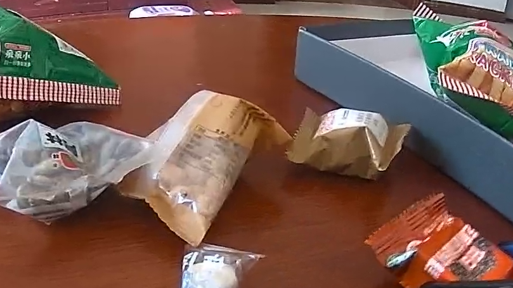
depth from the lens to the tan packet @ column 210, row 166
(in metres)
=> 0.210
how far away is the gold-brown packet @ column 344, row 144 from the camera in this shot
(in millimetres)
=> 245
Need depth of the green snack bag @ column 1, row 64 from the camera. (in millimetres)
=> 238
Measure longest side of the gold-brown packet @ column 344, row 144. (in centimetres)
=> 5.9
